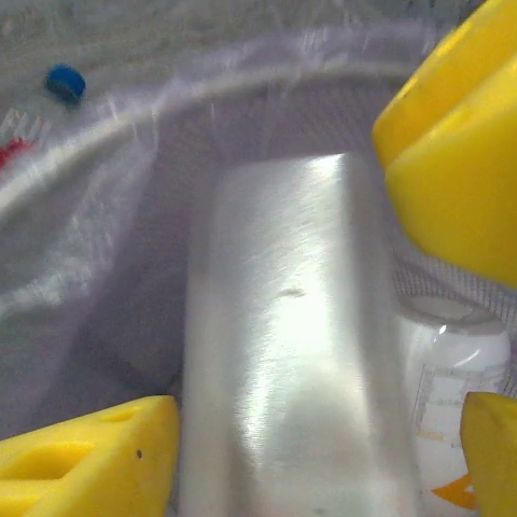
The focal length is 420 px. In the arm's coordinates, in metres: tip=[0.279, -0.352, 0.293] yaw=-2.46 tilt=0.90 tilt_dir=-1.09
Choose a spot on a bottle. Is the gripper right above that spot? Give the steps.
Bottle: pixel (453, 344)
Spot straight below the gripper: (310, 420)
Offset right in the image ≈ 0.089 m
Offset up in the image ≈ 0.042 m
Image right, in the arm's axes = (cos(yaw), sin(yaw)) = (cos(-2.46), sin(-2.46)) = (-0.777, -0.630)
Image up, in the arm's axes = (-sin(yaw), cos(yaw)) = (0.630, -0.777)
Move = offset right × image right + offset up × image up = 0.089 × (-0.777, -0.630) + 0.042 × (0.630, -0.777) = (-0.043, -0.089) m
Target = tip + move = (0.279, -0.352) + (-0.043, -0.089) = (0.236, -0.441) m
Length of the move = √((-0.043)² + (-0.089)²) = 0.099 m
Lined up (within 0.02 m)? 0.099 ≥ 0.02, so no
